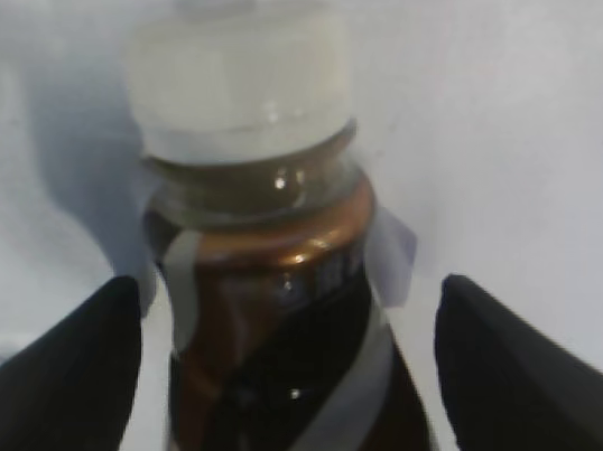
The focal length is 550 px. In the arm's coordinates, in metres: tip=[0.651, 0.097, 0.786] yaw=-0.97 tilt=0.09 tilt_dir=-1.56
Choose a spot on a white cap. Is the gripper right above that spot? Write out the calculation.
White cap: at (234, 83)
Going straight down, the gripper lands at: (286, 296)
Gap right in the picture ≈ -0.011 m
Gap up in the picture ≈ 0.061 m
Picture right, in the arm's axes = (cos(yaw), sin(yaw)) = (cos(-0.97), sin(-0.97)) = (0.565, -0.825)
Picture up, in the arm's axes = (-sin(yaw), cos(yaw)) = (0.825, 0.565)
Move = gap right * picture right + gap up * picture up = -0.011 * (0.565, -0.825) + 0.061 * (0.825, 0.565) = (0.044, 0.044) m
Goal = tip + move = (0.651, 0.097) + (0.044, 0.044) = (0.695, 0.141) m
Length of the move = sqrt(0.044^2 + 0.044^2) = 0.062 m
Lined up (within 0.02 m)? 0.062 >= 0.02, so no
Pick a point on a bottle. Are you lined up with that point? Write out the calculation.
Bottle: at (289, 367)
Going straight down, the gripper lands at: (286, 296)
Gap right in the picture ≈ -0.004 m
Gap up in the picture ≈ 0.021 m (as if seen from straight overhead; perspective puts the point's pixel below the landing spot)
Picture right, in the arm's axes = (cos(yaw), sin(yaw)) = (cos(-0.97), sin(-0.97)) = (0.565, -0.825)
Picture up, in the arm's axes = (-sin(yaw), cos(yaw)) = (0.825, 0.565)
Move = gap right * picture right + gap up * picture up = -0.004 * (0.565, -0.825) + 0.021 * (0.825, 0.565) = (0.015, 0.015) m
Goal = tip + move = (0.651, 0.097) + (0.015, 0.015) = (0.666, 0.112) m
Length of the move = sqrt(0.015^2 + 0.015^2) = 0.021 m
Lined up (within 0.02 m)? 0.021 >= 0.02, so no
